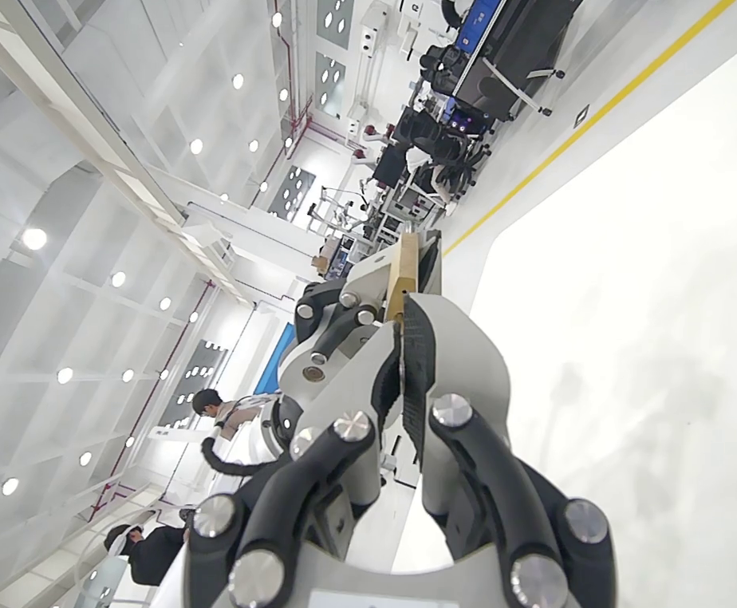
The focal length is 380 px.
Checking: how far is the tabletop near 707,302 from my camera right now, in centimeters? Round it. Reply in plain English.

From where the picture was taken, the tabletop near 707,302 is about 22 cm away.

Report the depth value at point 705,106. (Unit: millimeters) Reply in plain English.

The depth of point 705,106 is 278 mm.

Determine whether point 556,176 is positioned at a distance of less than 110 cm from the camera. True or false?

False

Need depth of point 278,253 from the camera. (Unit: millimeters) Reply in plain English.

The z-distance from the camera to point 278,253 is 5692 mm.

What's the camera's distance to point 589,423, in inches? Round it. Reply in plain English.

The distance from the camera to point 589,423 is 11 in.

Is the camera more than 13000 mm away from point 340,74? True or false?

False

